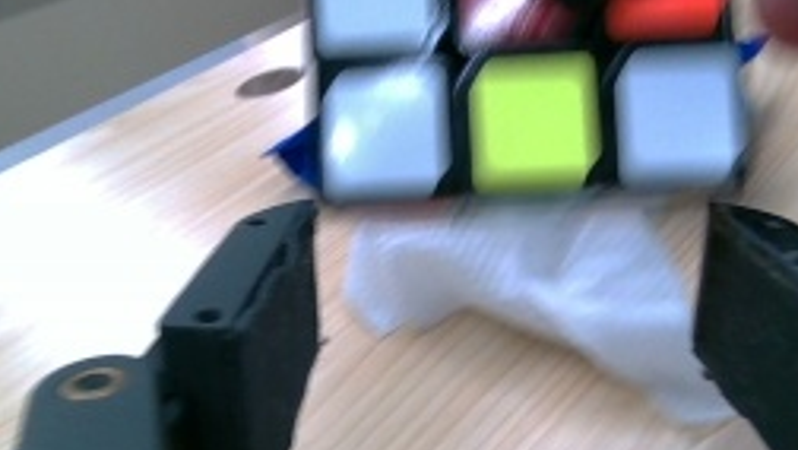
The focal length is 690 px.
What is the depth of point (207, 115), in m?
0.46
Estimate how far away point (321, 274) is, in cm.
28.9
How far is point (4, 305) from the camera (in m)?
0.32
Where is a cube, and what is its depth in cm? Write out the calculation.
Pixel: (530, 112)
Edges: (468, 125), (601, 118)
Apparent size = sqrt((601 - 468)^2 + (125 - 118)^2) = 133 px
Real size ≈ 1.9 cm
Distance = focal length * real size / apparent size = 690 * 1.9 / 133 = 9.9 cm
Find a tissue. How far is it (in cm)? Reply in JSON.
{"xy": [530, 289], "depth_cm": 21.9}
